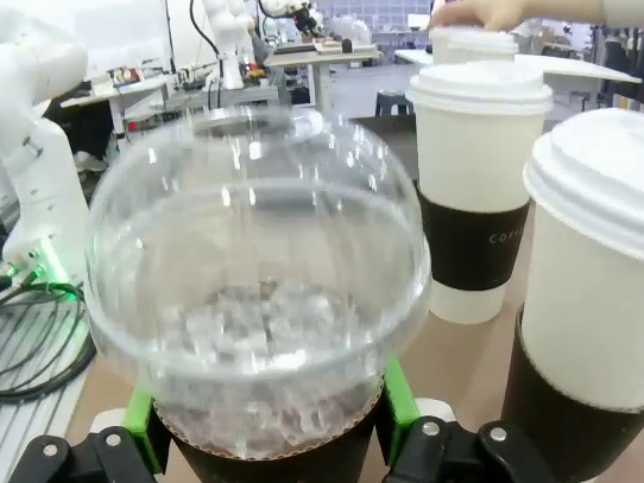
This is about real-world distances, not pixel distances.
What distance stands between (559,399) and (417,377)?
0.430ft

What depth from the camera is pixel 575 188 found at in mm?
100

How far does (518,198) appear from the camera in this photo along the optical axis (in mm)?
238

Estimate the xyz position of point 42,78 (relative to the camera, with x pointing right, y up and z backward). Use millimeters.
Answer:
(-410, 238, -506)

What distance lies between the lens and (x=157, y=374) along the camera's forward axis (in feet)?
0.256

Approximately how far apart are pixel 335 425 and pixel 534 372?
86mm

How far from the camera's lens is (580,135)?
0.119 m

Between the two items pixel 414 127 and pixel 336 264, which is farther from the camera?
pixel 414 127

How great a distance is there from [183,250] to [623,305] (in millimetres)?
114

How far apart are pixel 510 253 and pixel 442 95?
11.4 cm

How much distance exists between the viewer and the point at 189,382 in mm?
77

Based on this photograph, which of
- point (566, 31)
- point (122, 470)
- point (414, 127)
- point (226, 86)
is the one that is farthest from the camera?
point (566, 31)

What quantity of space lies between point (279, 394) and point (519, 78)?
0.213 m

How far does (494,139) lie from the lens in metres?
0.212

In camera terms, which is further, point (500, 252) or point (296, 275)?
point (500, 252)

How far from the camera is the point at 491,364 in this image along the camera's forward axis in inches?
10.08

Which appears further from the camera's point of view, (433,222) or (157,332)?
(433,222)

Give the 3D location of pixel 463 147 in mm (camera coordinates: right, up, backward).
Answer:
(77, 51, -222)

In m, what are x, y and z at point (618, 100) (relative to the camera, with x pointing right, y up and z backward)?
(2.294, 1.079, -2.641)

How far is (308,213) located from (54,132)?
621 millimetres

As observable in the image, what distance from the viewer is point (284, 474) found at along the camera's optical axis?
0.099 metres

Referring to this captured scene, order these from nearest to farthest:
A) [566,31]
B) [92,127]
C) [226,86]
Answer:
[226,86] → [92,127] → [566,31]

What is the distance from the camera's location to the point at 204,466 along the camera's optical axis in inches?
4.01
